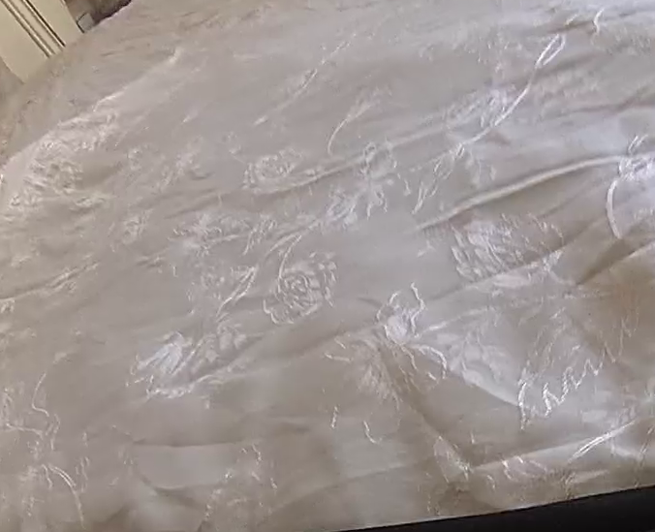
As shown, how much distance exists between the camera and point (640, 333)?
0.269 m

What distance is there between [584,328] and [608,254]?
0.040 metres

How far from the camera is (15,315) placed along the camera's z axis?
70.2 cm

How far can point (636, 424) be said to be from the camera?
243 mm

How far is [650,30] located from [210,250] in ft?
1.102

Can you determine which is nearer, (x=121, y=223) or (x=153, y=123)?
(x=121, y=223)

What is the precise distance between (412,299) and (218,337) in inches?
5.47

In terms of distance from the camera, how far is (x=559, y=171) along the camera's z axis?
35.7 centimetres

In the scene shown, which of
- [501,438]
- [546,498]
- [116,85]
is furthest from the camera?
[116,85]

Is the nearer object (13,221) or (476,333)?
(476,333)

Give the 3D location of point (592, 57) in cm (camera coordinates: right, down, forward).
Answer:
(15.9, -13.7, 42.3)

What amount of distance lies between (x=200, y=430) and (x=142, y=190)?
0.389m

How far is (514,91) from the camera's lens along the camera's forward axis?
1.459 feet

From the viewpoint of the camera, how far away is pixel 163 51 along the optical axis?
1.063 m

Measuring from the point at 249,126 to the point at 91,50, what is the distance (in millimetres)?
686

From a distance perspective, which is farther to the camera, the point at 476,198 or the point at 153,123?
the point at 153,123

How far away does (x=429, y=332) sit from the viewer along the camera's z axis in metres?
0.329

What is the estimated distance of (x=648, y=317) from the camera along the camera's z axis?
10.66 inches

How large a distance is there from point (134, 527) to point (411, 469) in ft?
0.555

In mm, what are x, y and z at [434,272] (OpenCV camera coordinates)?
(53, 3, 358)

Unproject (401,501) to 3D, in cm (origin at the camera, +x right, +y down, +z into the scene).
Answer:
(2.8, 9.4, 27.7)

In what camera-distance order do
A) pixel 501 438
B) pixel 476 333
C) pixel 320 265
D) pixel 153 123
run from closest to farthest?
pixel 501 438
pixel 476 333
pixel 320 265
pixel 153 123

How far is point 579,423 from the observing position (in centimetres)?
25.7
